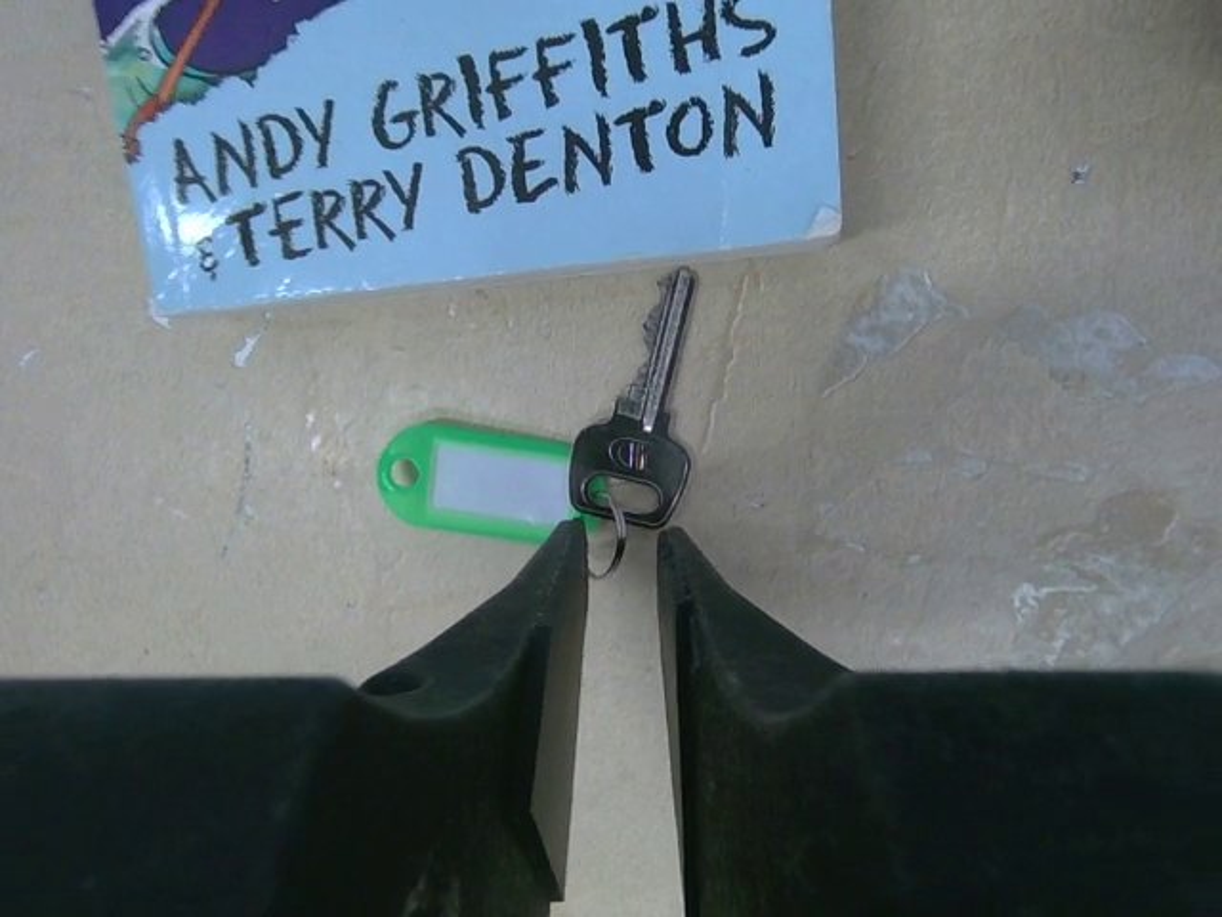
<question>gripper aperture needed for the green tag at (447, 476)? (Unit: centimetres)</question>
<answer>~2.3cm</answer>
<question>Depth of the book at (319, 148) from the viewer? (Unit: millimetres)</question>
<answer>~133mm</answer>
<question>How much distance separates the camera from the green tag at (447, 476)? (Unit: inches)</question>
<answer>~6.3in</answer>
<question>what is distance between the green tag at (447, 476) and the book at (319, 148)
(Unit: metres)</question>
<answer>~0.067m</answer>
